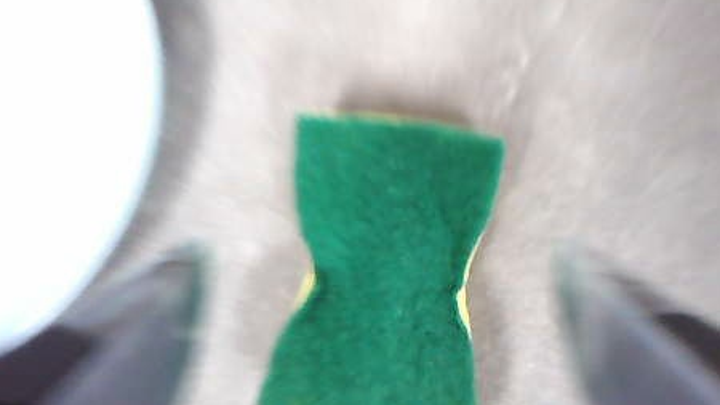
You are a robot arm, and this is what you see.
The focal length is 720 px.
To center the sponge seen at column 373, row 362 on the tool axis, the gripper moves 0.1 inches left and 2.9 inches down.
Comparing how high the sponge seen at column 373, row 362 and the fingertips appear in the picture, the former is lower.
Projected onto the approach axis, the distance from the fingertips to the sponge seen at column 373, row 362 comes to 2.3 inches.
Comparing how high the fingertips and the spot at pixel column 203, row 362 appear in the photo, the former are higher.
